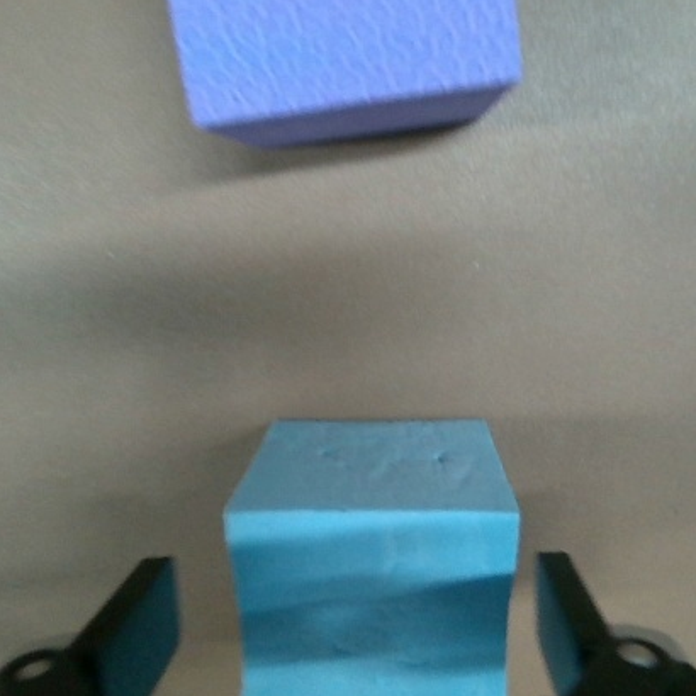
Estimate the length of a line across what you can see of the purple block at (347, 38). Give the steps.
Actual span ≈ 6.0 cm
Edge pixels: (175, 38), (520, 38)
Apparent span = 520 - 175 = 345 px
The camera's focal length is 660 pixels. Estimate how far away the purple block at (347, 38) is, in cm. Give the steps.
Distance = focal length × actual span / apparent span = 660 × 6.0 / 345 = 11.5 cm
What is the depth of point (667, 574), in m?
0.201
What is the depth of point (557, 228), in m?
0.178
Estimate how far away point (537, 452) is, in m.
0.192
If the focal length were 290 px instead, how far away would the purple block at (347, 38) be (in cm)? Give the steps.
Distance = focal length × actual span / apparent span = 290 × 6.0 / 345 = 5.0 cm
